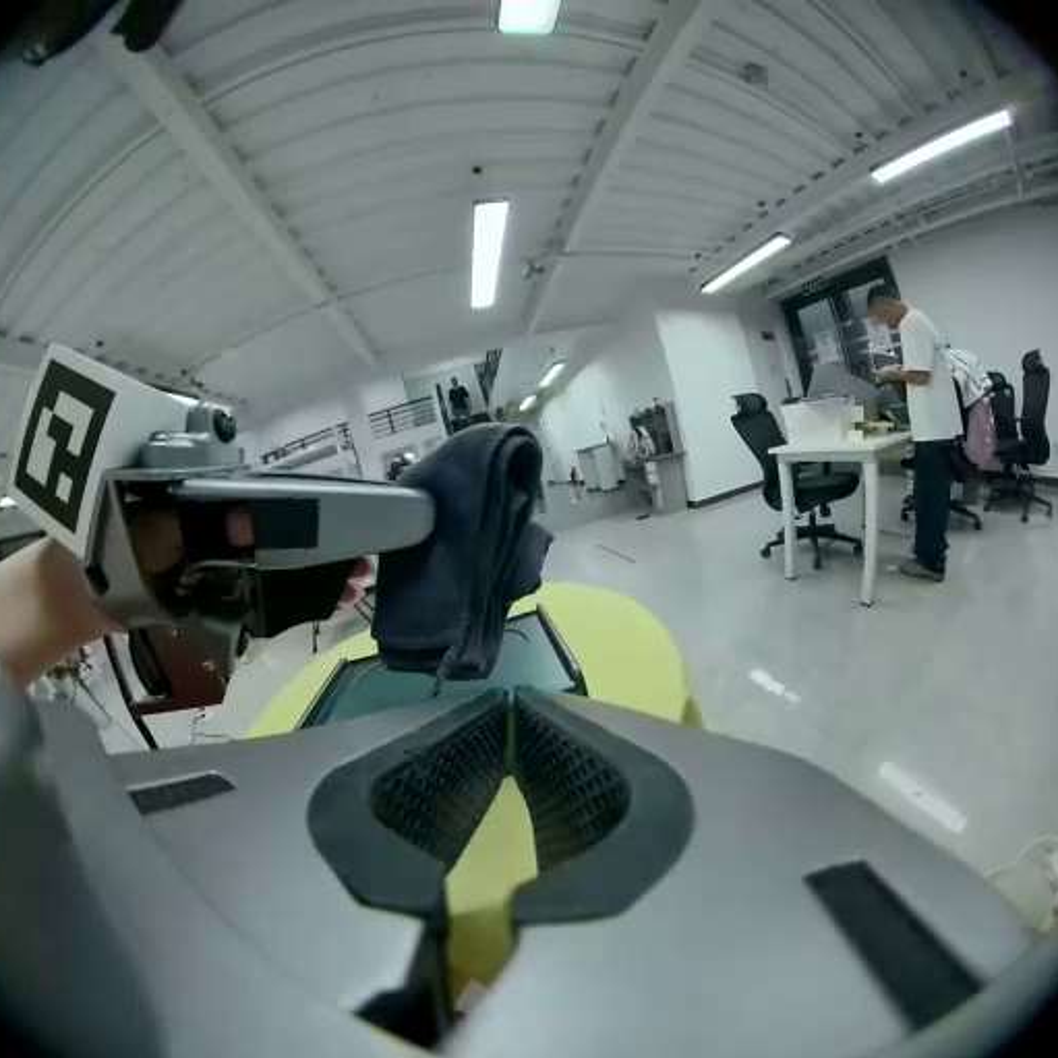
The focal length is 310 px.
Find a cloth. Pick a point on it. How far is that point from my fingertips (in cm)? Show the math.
Where the fingertips would meet: pixel (491, 685), depth ≈ 10.7 cm
Cloth: pixel (450, 591), depth ≈ 13.6 cm
Forward = object depth − fingertip depth = 13.6 − 10.7 = 2.9 cm
Right of the fingertips ≈ -2.0 cm
Down from the fingertips ≈ -2.9 cm
Total distance = √(forward² + right² + down²) = √(2.9² + (-2.0)² + (-2.9)²) = 4.6 cm
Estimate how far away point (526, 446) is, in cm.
14.4
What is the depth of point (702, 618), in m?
1.487
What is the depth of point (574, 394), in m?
5.171
